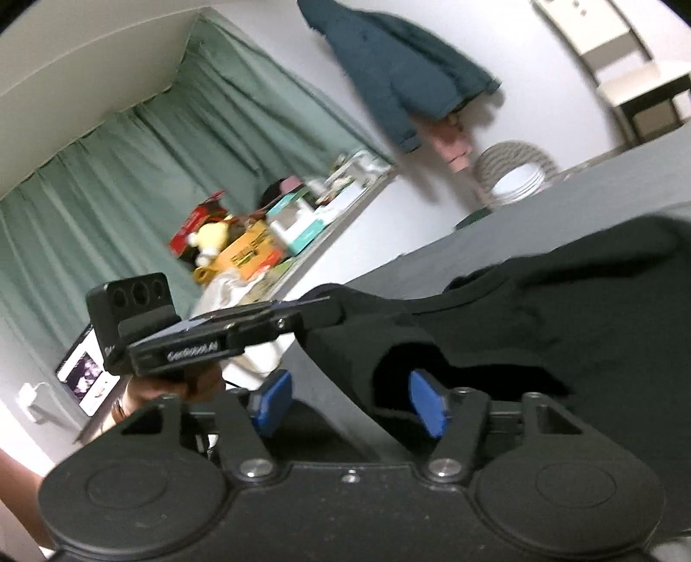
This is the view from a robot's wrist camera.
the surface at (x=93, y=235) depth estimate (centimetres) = 101
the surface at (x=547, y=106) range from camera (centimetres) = 110
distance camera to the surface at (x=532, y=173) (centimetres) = 112
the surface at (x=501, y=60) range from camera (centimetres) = 106
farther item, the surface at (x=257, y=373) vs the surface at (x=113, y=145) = surface at (x=113, y=145)
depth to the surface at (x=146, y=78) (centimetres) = 111
